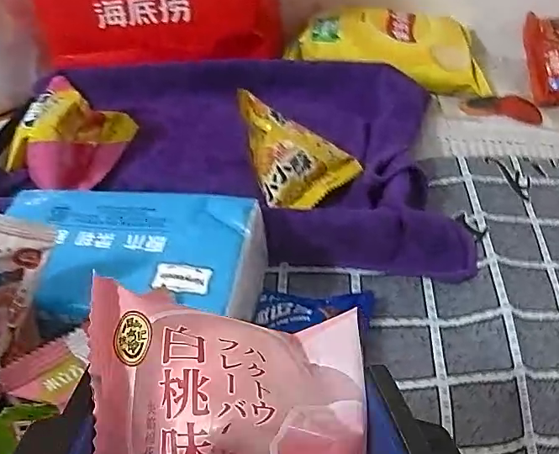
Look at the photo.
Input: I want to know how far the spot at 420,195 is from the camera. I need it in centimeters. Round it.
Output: 32 cm
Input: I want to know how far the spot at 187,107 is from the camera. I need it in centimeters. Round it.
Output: 45 cm
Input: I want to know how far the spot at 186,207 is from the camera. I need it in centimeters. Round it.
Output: 27 cm
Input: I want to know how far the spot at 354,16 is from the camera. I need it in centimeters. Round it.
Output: 47 cm
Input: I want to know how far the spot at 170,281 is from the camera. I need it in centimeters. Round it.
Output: 23 cm
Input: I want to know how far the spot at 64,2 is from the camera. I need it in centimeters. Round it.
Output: 43 cm
